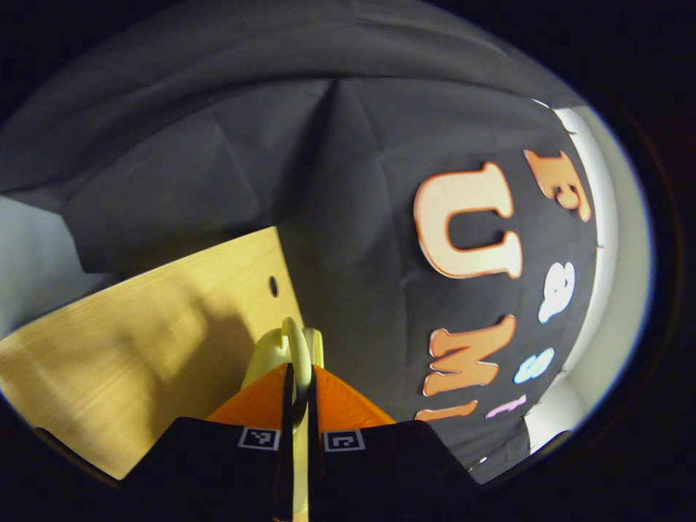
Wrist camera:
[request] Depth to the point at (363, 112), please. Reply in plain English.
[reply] The point at (363, 112) lies at roughly 16.3 inches from the camera.
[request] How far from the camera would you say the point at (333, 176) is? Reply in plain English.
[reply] The point at (333, 176) sits 19.4 inches from the camera.
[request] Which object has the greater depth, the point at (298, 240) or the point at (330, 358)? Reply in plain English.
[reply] Given the point at (298, 240) and the point at (330, 358), the farther one from the lens is the point at (330, 358).
